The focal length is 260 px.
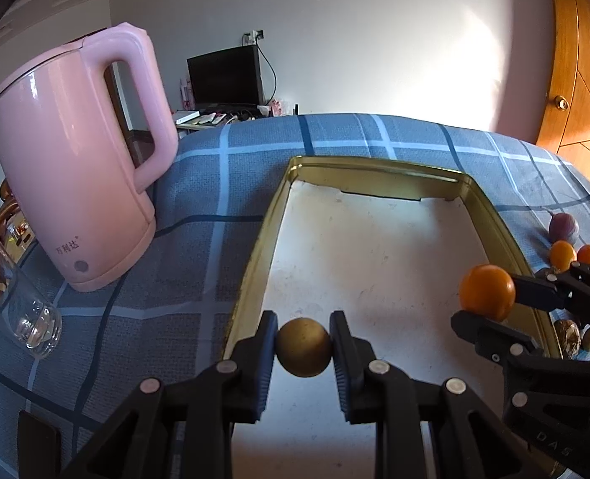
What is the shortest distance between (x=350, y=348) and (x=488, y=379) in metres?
0.126

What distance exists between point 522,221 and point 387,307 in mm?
253

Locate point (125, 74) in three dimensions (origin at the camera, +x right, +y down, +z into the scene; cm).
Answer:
(-242.8, -240.1, 247.5)

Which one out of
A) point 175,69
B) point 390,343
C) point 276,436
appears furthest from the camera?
point 175,69

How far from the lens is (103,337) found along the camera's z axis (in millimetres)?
157

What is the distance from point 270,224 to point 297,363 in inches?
4.70

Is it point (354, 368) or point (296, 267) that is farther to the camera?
point (296, 267)

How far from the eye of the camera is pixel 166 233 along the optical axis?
249 millimetres

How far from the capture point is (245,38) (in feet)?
4.383

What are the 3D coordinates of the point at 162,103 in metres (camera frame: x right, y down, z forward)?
(-0.119, -0.123, 0.183)

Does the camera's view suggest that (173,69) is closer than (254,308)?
No

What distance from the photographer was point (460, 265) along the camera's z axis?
0.192m

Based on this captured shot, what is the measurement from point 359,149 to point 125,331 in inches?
12.47

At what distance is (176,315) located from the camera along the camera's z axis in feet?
0.570

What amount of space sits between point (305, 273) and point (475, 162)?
0.308 metres

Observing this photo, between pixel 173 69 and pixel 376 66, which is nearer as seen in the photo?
pixel 376 66

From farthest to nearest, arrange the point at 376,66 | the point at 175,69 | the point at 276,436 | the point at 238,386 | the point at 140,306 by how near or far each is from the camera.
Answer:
the point at 175,69 > the point at 376,66 > the point at 140,306 > the point at 276,436 > the point at 238,386

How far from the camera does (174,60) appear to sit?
1.854 metres

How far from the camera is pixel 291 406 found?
0.121 m

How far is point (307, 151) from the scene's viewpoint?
0.985 feet

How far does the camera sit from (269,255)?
0.195 meters

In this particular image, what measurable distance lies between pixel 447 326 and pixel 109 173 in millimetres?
302

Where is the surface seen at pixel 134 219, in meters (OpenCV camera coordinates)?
(-0.159, -0.022, 0.217)
